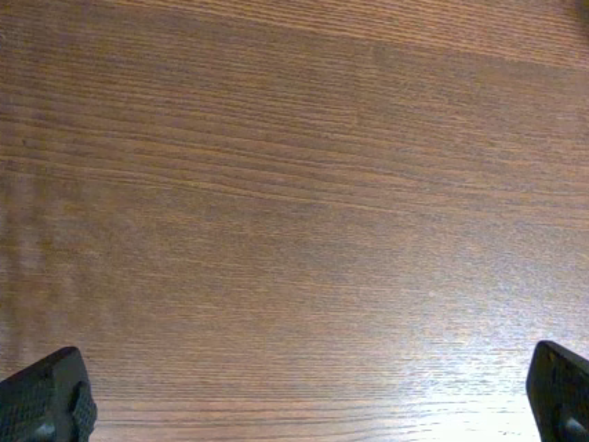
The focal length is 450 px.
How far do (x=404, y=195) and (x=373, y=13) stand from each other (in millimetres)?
116

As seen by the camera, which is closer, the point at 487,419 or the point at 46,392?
the point at 46,392

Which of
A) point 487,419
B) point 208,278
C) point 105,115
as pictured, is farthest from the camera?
point 487,419

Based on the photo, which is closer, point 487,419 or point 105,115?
point 105,115

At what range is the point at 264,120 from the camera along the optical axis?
0.28 metres

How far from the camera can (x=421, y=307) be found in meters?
0.31

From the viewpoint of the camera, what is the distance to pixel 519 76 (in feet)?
0.93

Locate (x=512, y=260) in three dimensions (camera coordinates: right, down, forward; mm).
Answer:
(152, 27, 306)

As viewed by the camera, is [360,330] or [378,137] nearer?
[378,137]

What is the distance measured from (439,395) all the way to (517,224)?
0.13 metres

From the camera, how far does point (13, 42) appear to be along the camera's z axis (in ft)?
0.85

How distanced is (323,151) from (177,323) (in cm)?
14.7

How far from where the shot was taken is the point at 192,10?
0.863 ft

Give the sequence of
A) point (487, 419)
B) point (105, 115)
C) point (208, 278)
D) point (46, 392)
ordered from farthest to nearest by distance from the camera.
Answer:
point (487, 419)
point (208, 278)
point (105, 115)
point (46, 392)

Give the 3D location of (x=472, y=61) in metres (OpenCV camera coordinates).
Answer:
(0.114, -0.102, 0.280)

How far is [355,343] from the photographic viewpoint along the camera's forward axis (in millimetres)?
308

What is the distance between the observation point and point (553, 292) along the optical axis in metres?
0.31

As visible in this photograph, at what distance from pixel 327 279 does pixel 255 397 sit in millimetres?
95

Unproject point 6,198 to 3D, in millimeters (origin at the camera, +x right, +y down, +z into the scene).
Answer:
(-174, -14, 275)

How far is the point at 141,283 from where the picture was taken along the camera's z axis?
29.0 cm

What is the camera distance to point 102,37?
0.862 feet

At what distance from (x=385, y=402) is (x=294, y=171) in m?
0.18

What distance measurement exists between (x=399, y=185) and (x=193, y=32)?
15.8 cm
